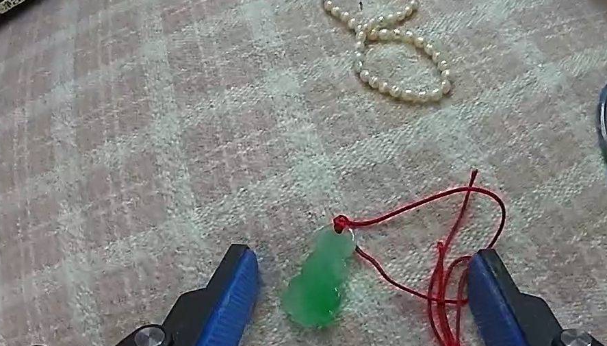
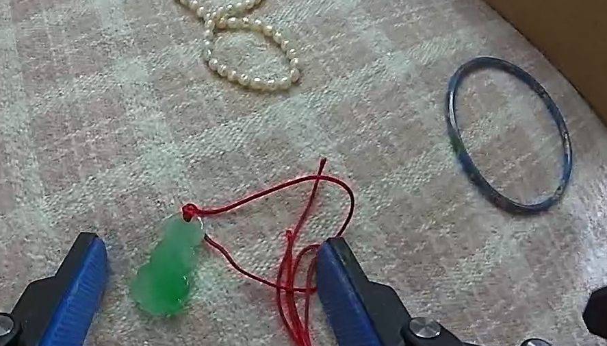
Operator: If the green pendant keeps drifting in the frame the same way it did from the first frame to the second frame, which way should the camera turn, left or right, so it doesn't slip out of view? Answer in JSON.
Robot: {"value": "left"}
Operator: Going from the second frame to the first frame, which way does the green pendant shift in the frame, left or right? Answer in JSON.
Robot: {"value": "right"}
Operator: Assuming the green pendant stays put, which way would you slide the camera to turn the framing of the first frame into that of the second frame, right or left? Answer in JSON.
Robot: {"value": "right"}
